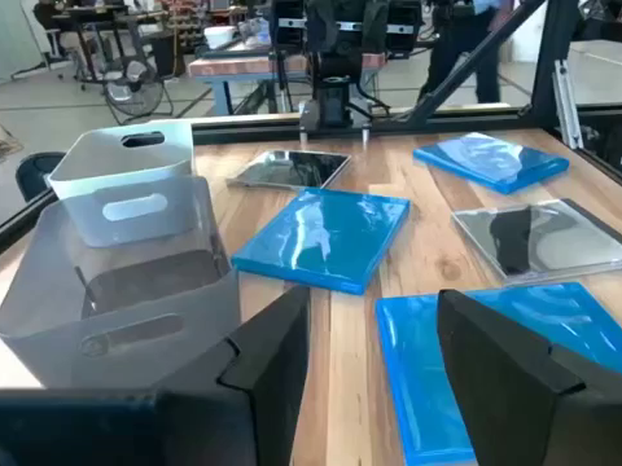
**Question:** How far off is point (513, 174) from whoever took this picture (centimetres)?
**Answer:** It's 52.6cm away.

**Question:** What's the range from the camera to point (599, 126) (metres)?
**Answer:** 0.693m from the camera.

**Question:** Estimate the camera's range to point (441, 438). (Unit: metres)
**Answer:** Depth: 0.237m.

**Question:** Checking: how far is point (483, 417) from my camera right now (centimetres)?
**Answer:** I'd say 7.7cm.

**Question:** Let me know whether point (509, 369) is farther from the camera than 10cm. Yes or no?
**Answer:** No.

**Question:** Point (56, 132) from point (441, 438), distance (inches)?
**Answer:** Looks like 154.9in.

